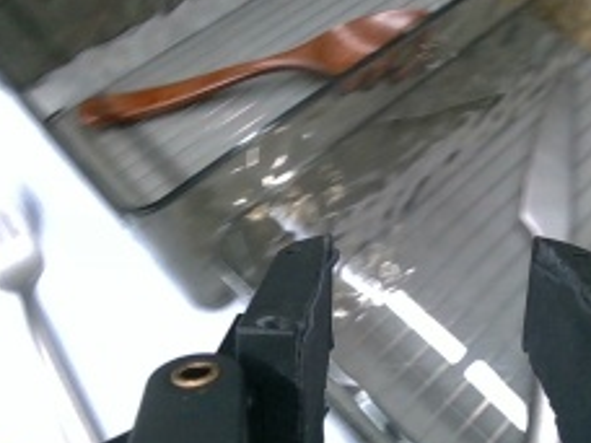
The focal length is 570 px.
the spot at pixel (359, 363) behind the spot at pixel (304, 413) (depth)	5.7 inches
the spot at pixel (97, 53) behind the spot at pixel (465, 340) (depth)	4.6 inches
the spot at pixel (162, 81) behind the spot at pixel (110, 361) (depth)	3.2 inches
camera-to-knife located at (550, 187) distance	9.5 inches
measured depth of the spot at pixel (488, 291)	8.8 inches
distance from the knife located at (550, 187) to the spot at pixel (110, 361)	7.9 inches
